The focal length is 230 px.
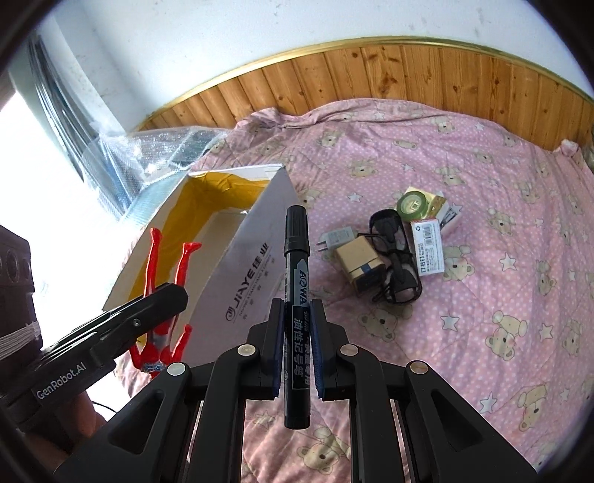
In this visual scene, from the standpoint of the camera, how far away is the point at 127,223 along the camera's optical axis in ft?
2.353

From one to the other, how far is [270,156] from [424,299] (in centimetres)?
46.7

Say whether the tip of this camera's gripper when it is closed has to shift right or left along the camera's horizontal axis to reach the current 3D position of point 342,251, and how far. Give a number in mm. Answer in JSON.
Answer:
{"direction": "right", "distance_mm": 60}

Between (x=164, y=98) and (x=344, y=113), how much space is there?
0.720 metres

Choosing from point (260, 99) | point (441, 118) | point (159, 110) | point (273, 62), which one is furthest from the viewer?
point (159, 110)

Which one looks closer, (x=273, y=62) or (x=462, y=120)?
(x=462, y=120)

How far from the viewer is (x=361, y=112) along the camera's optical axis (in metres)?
0.490

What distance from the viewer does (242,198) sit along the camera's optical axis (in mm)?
408

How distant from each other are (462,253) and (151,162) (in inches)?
40.14

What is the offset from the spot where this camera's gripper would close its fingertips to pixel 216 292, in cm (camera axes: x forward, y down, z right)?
(10.0, 1.2, -8.2)

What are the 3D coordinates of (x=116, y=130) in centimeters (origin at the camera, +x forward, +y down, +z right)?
(68.9, -51.5, -78.9)

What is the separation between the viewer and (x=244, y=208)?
0.436 metres

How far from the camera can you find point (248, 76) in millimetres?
526

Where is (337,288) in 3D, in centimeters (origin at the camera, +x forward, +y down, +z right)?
(30.5, 5.7, 6.0)

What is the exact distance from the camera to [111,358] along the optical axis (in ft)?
0.248

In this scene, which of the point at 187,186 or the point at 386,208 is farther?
the point at 187,186

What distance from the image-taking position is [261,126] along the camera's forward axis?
24.25 inches

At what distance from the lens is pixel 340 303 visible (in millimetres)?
292

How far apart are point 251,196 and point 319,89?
0.372 meters

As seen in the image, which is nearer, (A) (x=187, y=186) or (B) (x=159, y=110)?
(A) (x=187, y=186)

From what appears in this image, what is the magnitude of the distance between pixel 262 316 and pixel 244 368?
0.243 metres

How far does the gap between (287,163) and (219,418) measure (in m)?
0.509

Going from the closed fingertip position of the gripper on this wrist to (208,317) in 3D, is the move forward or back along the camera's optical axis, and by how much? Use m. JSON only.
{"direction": "forward", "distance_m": 0.091}

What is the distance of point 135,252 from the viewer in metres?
0.329

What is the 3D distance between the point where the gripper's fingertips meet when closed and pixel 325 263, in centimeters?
21.0

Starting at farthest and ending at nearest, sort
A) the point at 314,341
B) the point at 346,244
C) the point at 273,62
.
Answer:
the point at 273,62
the point at 346,244
the point at 314,341

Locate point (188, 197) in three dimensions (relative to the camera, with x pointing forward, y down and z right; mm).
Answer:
(417, -97, -209)
